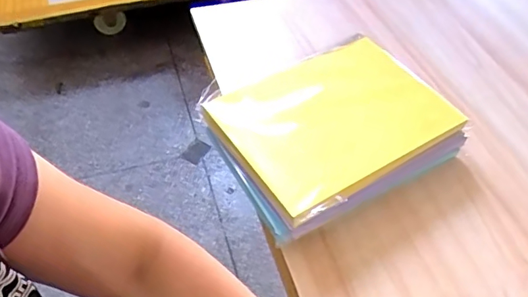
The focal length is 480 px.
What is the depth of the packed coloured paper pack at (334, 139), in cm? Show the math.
Opposite edges: (259, 217), (461, 112)
Actual size ≈ 31.3 cm
Size in the image = √((461 - 259)² + (217 - 112)²) = 228 px
Depth = focal length · actual size / size in the image = 480 · 31.3 / 228 = 65.9 cm
